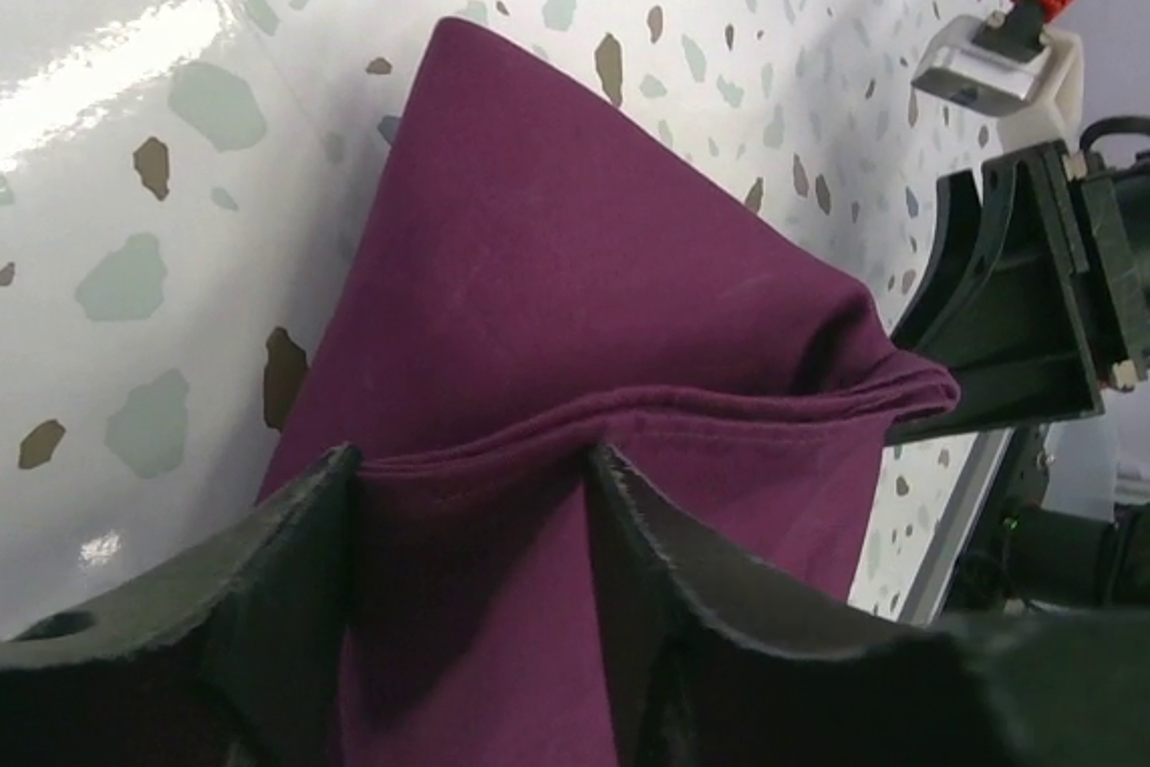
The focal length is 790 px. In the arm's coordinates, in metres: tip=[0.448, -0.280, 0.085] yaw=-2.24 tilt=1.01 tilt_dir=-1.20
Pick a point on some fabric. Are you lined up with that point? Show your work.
Fabric: at (560, 292)
Spot straight below the gripper: (475, 454)
Offset right in the image: about 0.027 m
Offset up in the image: about 0.030 m
Image right, in the arm's axes = (cos(yaw), sin(yaw)) = (cos(-2.24), sin(-2.24)) = (-0.620, -0.784)
Image up, in the arm's axes = (-sin(yaw), cos(yaw)) = (0.784, -0.620)
Move = offset right * image right + offset up * image up = 0.027 * (-0.620, -0.784) + 0.030 * (0.784, -0.620) = (0.007, -0.040) m
Goal = tip + move = (0.448, -0.280) + (0.007, -0.040) = (0.455, -0.320) m
Distance to move = sqrt(0.007^2 + (-0.040)^2) = 0.041 m
Lined up (within 0.02 m)? 0.041 >= 0.02, so no
